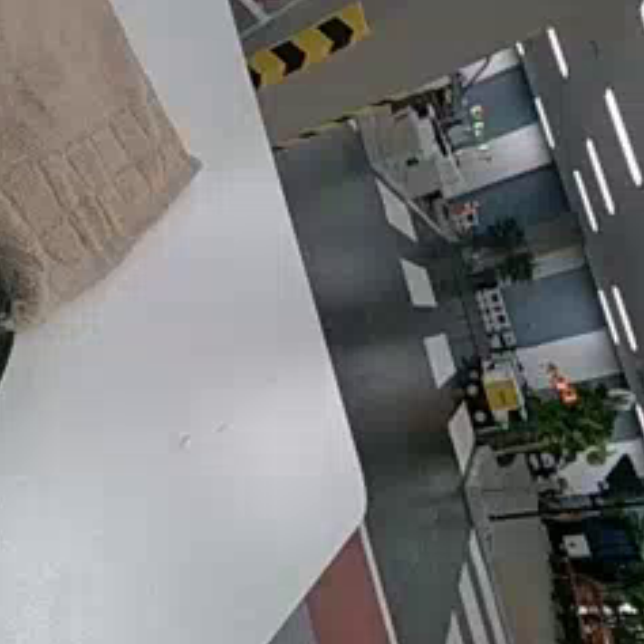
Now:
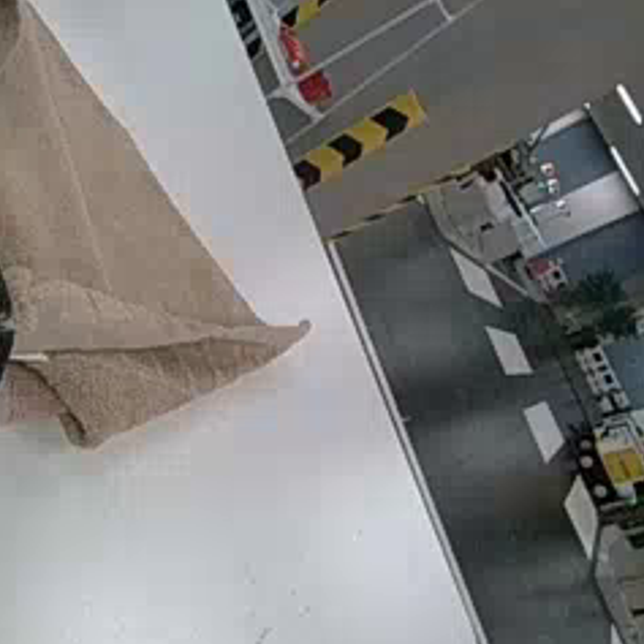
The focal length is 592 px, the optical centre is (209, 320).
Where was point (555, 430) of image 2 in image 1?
[449, 361]
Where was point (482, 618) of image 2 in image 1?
[365, 516]
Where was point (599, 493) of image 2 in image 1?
[478, 417]
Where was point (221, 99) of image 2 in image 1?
out of view
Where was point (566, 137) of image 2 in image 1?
[498, 82]
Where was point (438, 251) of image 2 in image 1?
[365, 181]
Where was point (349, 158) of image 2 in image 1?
[290, 68]
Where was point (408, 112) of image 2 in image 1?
[354, 25]
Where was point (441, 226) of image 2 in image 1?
[370, 156]
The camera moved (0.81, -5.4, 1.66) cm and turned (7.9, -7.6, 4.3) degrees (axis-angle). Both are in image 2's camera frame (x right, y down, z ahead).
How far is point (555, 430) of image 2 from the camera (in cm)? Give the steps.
Match in image 1: (449, 361)
Lens distortion: small
Without the rotation = (449, 361) rotated by (-7.9, 7.6, -4.3) degrees = (558, 427)
Disparity in x = 558 - 555 = 3 px, too small to triangulate
Depth: about 716.2 cm
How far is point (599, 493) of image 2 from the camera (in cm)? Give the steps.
Match in image 1: (478, 417)
Lens distortion: small
Without the rotation = (478, 417) rotated by (-7.9, 7.6, -4.3) degrees = (601, 488)
Disparity in y = 488 - 493 = -5 px, too small to triangulate
Depth: about 743.4 cm
